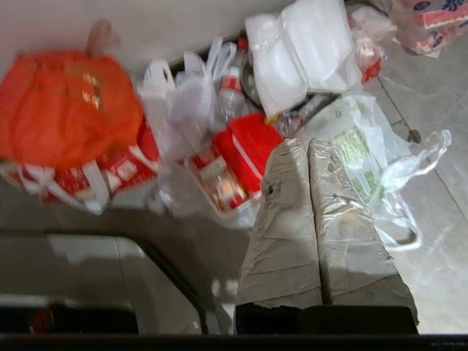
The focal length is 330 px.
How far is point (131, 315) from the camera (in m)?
0.483
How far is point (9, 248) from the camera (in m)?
0.493
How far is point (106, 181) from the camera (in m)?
0.624
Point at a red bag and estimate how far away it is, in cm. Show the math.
Position in the image: (59, 117)
Edge pixels: (30, 55), (80, 166)
Size in the image = √((80 − 30)² + (166 − 55)²) = 122 px
Physical size ≈ 19.4 cm
Distance = focal length × physical size ÷ size in the image = 330 × 19.4 ÷ 122 = 52.5 cm
